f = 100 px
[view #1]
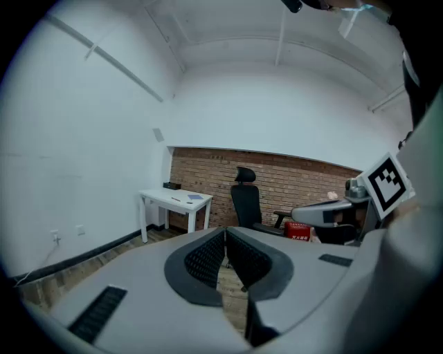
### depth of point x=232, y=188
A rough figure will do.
About 1.0m.

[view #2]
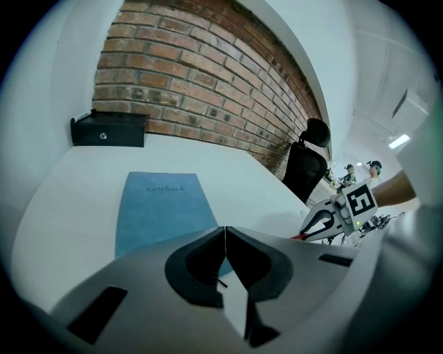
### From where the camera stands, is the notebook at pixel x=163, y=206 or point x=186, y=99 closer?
The notebook at pixel x=163, y=206.

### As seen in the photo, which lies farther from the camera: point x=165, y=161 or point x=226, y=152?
Point x=226, y=152.

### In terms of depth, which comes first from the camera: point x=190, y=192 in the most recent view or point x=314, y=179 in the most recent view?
Point x=190, y=192 in the most recent view.

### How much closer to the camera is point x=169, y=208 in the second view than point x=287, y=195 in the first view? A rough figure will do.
1.1m.

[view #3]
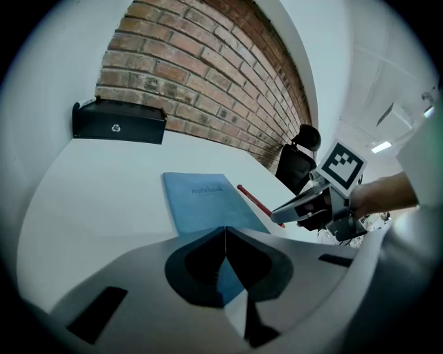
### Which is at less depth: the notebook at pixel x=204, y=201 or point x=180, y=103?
The notebook at pixel x=204, y=201.

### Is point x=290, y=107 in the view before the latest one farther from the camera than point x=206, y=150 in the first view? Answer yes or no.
No.

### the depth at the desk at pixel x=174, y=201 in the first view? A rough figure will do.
About 1.0m.

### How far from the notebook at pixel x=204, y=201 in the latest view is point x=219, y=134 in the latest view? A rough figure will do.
About 0.4m.

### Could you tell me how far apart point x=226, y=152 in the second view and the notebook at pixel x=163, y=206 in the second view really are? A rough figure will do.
About 0.4m.

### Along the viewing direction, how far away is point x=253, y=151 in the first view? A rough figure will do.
About 1.3m.

